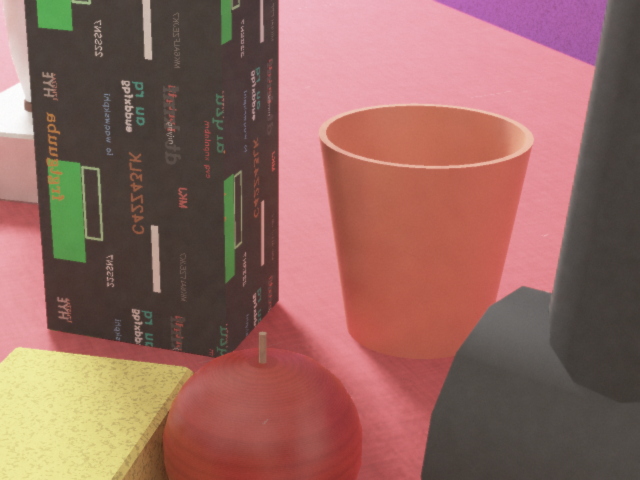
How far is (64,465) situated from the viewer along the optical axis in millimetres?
420

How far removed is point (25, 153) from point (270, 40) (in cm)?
21.4

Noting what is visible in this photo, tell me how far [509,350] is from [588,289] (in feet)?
0.073

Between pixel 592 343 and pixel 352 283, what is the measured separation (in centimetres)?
32.1

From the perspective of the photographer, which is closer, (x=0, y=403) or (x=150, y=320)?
(x=0, y=403)

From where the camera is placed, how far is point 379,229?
0.550 m

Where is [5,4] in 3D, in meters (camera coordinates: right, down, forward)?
(-0.175, -0.131, 0.755)

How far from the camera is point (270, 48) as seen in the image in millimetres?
573

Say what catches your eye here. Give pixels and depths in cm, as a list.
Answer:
- cup [421,220]: 54.1 cm

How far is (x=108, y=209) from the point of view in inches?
22.23

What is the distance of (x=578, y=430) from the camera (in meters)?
0.254

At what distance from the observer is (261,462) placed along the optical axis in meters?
0.417

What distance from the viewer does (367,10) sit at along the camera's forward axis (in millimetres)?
1210

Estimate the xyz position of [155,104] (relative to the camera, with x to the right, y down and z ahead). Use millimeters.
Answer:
(-66, -54, 540)

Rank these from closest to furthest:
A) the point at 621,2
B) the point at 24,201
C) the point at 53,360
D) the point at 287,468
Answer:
the point at 621,2 < the point at 287,468 < the point at 53,360 < the point at 24,201

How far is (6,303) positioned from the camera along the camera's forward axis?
2.044 feet

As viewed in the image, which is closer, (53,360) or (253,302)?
(53,360)
